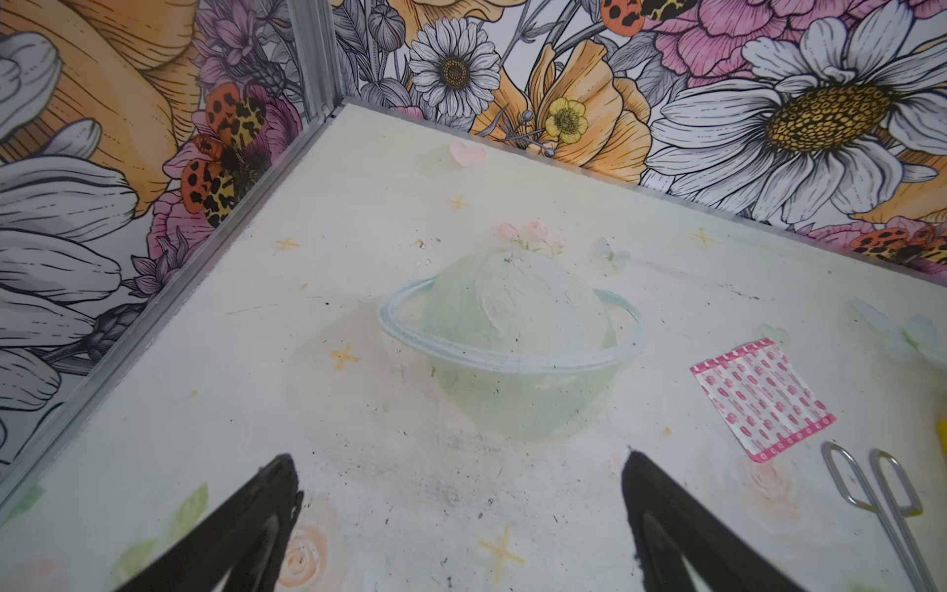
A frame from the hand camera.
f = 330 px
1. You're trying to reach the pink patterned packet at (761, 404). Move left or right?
My answer: right.
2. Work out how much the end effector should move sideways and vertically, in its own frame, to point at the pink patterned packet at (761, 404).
Move 11.5 inches to the right and 6.0 inches down.
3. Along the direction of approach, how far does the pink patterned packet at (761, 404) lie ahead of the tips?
Estimated 6.9 inches.
